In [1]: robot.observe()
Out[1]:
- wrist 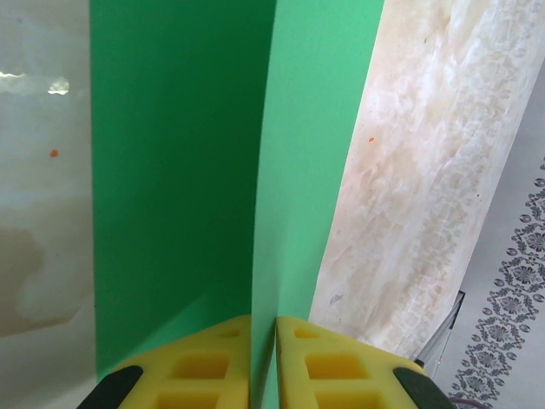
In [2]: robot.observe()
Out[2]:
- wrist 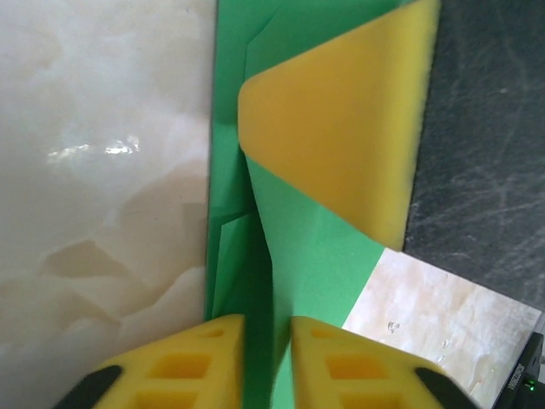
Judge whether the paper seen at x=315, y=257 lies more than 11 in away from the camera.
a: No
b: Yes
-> a: No
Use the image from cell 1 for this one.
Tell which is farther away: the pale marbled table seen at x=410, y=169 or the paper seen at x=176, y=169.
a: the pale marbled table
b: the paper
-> a: the pale marbled table
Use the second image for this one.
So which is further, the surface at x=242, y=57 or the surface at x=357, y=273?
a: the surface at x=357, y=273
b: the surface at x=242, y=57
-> a: the surface at x=357, y=273
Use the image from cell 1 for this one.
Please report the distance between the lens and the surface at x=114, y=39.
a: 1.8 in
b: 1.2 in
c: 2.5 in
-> c: 2.5 in
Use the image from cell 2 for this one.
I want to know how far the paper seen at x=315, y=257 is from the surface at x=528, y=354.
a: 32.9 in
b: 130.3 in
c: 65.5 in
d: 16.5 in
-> d: 16.5 in
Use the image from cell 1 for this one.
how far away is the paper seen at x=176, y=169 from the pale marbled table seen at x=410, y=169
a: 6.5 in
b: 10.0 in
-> a: 6.5 in
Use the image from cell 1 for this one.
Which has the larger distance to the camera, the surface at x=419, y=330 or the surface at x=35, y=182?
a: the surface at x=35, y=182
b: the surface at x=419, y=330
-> b: the surface at x=419, y=330
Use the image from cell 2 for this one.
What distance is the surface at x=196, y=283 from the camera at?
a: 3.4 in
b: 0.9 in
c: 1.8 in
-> a: 3.4 in
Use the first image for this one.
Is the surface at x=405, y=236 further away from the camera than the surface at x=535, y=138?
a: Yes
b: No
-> b: No
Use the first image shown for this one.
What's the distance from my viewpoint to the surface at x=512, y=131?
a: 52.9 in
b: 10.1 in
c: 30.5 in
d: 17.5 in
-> d: 17.5 in
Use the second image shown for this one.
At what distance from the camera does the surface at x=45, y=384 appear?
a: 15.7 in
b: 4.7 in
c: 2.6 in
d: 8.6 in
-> c: 2.6 in
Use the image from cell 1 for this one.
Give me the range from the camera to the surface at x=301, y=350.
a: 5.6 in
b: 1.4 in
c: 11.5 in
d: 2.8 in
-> d: 2.8 in
